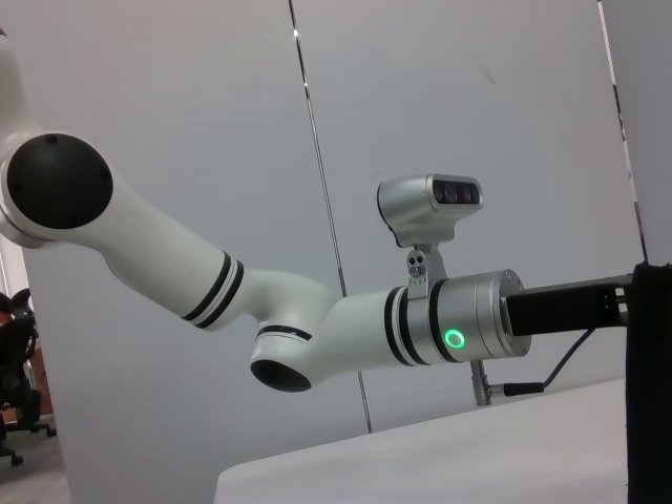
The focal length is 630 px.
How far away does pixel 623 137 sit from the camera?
857 mm

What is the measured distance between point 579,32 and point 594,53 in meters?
0.035

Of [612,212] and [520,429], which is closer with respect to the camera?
[520,429]

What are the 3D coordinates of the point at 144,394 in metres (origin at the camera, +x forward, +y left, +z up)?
(0.796, 0.247, -0.175)

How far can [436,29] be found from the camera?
2.744 ft

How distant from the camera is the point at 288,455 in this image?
77.8cm

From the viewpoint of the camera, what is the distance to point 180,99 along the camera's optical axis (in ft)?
2.642

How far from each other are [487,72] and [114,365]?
0.607 m

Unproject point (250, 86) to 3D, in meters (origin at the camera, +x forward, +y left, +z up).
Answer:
(0.814, 0.118, 0.213)

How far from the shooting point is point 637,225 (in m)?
0.858

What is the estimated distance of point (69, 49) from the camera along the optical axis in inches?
31.23

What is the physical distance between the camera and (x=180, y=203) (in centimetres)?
80.2

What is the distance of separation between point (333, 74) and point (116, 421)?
0.516 metres

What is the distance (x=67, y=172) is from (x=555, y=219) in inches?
24.67

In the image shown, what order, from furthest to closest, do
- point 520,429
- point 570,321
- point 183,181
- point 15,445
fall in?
point 15,445, point 183,181, point 520,429, point 570,321

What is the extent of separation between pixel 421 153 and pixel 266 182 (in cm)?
20.6

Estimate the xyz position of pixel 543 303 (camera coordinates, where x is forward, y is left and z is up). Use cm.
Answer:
(42.7, -13.4, -3.4)

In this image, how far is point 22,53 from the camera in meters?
0.786

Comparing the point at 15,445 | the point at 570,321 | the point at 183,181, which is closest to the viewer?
the point at 570,321

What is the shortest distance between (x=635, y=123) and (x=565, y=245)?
0.179m

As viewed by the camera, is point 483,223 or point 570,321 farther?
point 483,223

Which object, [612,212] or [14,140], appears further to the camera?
[612,212]

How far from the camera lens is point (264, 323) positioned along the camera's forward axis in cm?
52.9
